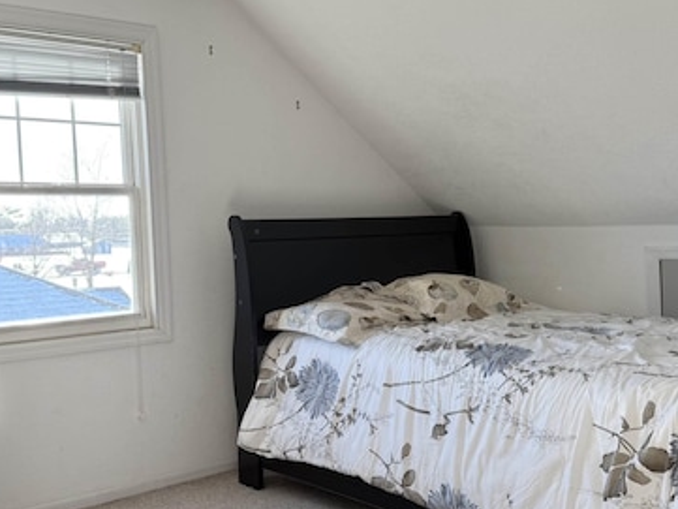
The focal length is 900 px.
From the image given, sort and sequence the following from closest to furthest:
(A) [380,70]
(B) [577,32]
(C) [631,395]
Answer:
(C) [631,395]
(B) [577,32]
(A) [380,70]

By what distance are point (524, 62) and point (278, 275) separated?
1394mm

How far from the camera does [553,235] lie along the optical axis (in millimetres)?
4443

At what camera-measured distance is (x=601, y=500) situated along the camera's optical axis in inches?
99.3

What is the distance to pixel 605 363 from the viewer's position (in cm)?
282

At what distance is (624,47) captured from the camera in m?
3.23

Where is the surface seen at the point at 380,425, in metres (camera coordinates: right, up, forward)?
(0.15, -0.62, 3.28)

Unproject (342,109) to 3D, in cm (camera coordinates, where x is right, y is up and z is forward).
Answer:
(2, 72, 452)

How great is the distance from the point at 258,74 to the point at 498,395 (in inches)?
82.5

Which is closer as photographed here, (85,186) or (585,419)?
(585,419)

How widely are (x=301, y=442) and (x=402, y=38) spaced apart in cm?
171

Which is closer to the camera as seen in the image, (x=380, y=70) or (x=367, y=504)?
(x=367, y=504)

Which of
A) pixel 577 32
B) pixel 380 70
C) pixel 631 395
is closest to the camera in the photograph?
pixel 631 395

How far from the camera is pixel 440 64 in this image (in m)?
3.79

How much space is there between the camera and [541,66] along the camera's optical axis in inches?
138

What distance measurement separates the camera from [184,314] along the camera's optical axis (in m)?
4.02

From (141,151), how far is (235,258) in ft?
2.03

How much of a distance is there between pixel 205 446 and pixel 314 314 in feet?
2.95

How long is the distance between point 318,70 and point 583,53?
1409 mm

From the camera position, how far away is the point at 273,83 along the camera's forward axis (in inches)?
170

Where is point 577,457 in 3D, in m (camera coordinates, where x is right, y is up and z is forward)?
(0.69, -0.59, 2.61)

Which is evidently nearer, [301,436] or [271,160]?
[301,436]

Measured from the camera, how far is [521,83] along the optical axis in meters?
3.64
